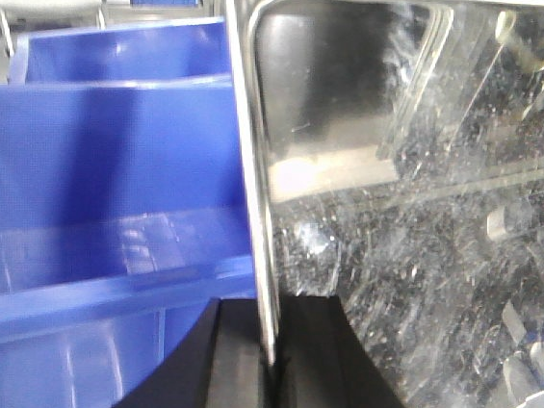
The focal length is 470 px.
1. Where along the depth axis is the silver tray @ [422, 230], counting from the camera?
approx. 0.186 metres
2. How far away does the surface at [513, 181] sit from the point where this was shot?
approx. 0.208 metres
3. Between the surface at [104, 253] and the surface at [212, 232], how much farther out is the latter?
approx. 0.085 metres
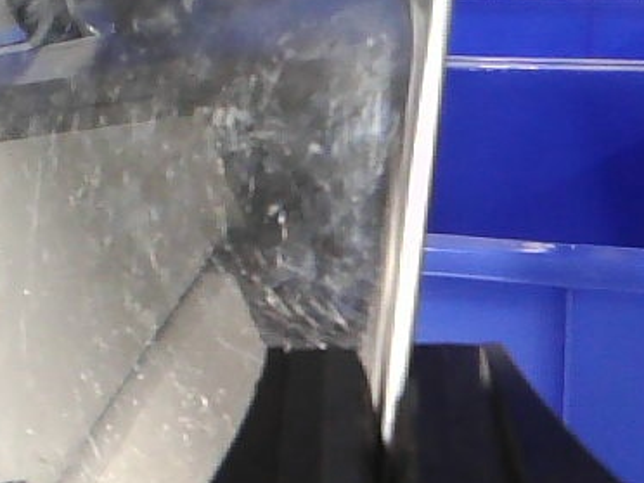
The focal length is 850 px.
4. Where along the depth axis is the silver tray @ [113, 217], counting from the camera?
approx. 0.173 metres
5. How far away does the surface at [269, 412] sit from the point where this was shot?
approx. 0.099 metres
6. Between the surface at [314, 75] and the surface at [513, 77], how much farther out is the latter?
approx. 0.504 metres
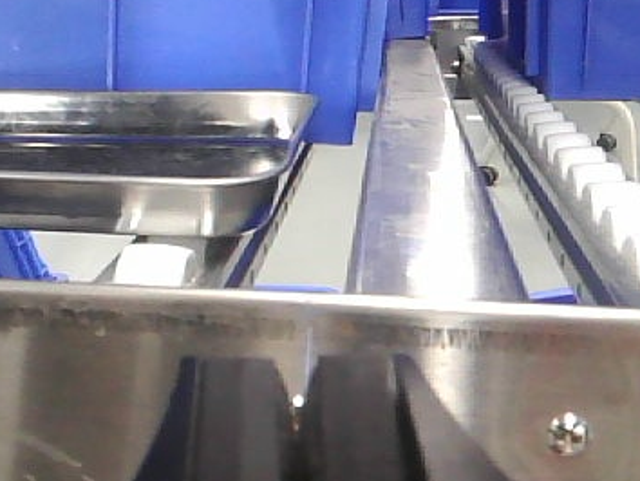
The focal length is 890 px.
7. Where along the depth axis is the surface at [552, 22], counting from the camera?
approx. 0.639 metres
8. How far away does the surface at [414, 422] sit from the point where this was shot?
approx. 0.095 metres
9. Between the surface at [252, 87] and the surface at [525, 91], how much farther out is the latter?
approx. 0.215 metres
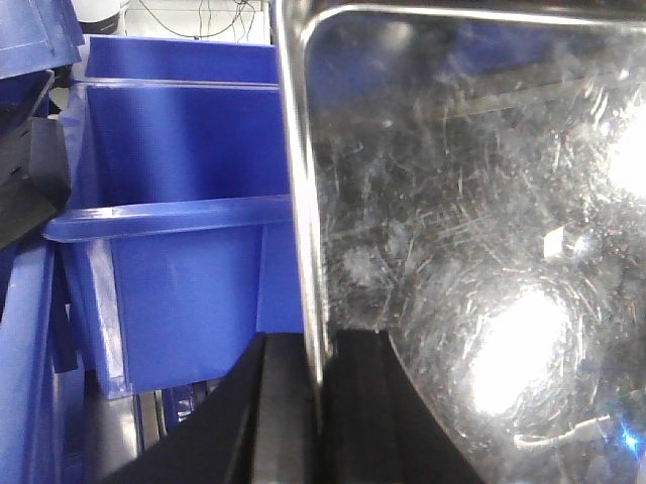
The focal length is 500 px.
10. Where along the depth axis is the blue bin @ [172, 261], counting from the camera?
approx. 0.343 metres
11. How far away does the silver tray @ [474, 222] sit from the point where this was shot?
approx. 0.161 metres
